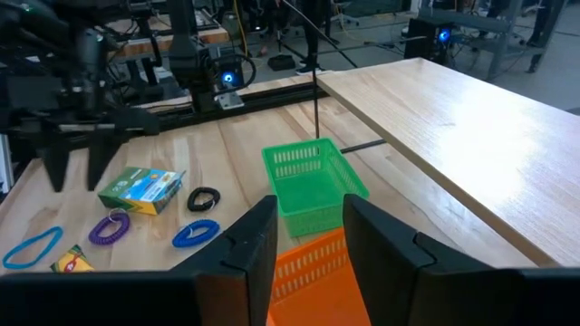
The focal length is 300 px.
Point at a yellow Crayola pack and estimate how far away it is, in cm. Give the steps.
Location: (140, 193)
Edge pixels: (106, 187), (174, 194)
Size in pixels = √((174 − 106)² + (194 − 187)²) = 68 px
Actual size ≈ 10.7 cm
Depth = focal length × actual size ÷ size in pixels = 300 × 10.7 ÷ 68 = 47.2 cm
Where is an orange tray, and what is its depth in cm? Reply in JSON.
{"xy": [314, 299], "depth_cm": 30.7}
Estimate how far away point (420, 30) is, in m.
3.25
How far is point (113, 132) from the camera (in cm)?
35.6
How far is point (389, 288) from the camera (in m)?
0.07
